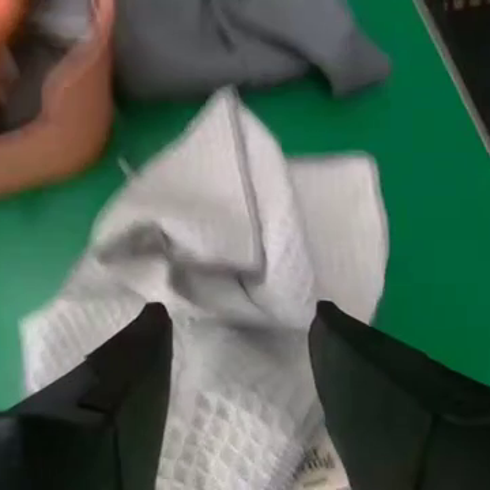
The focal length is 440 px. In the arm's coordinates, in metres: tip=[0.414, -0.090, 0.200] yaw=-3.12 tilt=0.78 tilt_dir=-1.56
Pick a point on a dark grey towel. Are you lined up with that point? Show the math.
Dark grey towel: pixel (196, 45)
Spot straight below the gripper: (213, 402)
Error right in the image ≈ -0.011 m
Error up in the image ≈ 0.240 m
Image right, in the arm's axes = (cos(yaw), sin(yaw)) = (cos(-3.12), sin(-3.12)) = (-1.000, -0.022)
Image up, in the arm's axes = (-sin(yaw), cos(yaw)) = (0.022, -1.000)
Move = error right × image right + error up × image up = -0.011 × (-1.000, -0.022) + 0.240 × (0.022, -1.000) = (0.016, -0.240) m
Target = tip + move = (0.414, -0.090) + (0.016, -0.240) = (0.430, -0.330) m
Length of the move = √(0.016² + (-0.240)²) = 0.241 m
Lined up (within 0.02 m)? 0.241 ≥ 0.02, so no
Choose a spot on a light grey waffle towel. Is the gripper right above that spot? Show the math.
Light grey waffle towel: pixel (238, 236)
Spot straight below the gripper: (213, 402)
Error right in the image ≈ 0.014 m
Error up in the image ≈ 0.089 m
Image right, in the arm's axes = (cos(yaw), sin(yaw)) = (cos(-3.12), sin(-3.12)) = (-1.000, -0.022)
Image up, in the arm's axes = (-sin(yaw), cos(yaw)) = (0.022, -1.000)
Move = error right × image right + error up × image up = 0.014 × (-1.000, -0.022) + 0.089 × (0.022, -1.000) = (-0.012, -0.089) m
Target = tip + move = (0.414, -0.090) + (-0.012, -0.089) = (0.402, -0.179) m
Length of the move = √((-0.012)² + (-0.089)²) = 0.090 m
Lined up (within 0.02 m)? 0.090 ≥ 0.02, so no
